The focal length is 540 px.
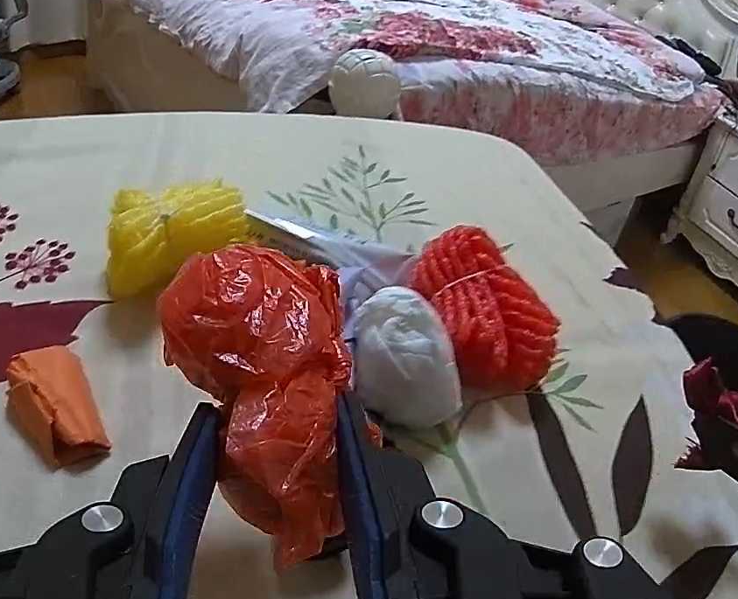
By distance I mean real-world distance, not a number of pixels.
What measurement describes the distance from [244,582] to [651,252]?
6.352 feet

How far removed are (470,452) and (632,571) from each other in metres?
0.15

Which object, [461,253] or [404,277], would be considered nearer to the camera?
[461,253]

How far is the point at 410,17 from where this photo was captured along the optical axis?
0.81 meters

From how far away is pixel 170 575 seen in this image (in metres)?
0.07

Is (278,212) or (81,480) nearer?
(81,480)

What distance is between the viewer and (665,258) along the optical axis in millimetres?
1745

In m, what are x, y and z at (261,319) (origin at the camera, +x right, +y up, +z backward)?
(-0.023, -0.004, -0.115)

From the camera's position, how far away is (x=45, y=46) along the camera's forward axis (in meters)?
2.22

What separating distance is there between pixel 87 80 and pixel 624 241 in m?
2.29

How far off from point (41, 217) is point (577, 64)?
1.09m

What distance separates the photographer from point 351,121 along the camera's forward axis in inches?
17.88

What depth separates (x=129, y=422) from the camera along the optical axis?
18.9 cm

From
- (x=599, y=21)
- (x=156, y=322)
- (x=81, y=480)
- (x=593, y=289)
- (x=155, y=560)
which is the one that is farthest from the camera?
(x=599, y=21)

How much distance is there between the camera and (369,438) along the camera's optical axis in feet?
0.33

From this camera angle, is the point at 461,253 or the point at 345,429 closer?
the point at 345,429

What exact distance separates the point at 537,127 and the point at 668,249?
1.19 metres

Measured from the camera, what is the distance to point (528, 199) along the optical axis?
412 millimetres

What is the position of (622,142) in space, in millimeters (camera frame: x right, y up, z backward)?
(650, 378, -1207)

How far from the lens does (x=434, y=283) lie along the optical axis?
0.787 feet

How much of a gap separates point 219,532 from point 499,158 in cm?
39.7

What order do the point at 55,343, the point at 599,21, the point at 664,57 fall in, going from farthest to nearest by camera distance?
the point at 599,21, the point at 664,57, the point at 55,343

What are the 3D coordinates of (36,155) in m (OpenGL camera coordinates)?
(-0.239, 0.106, -0.327)
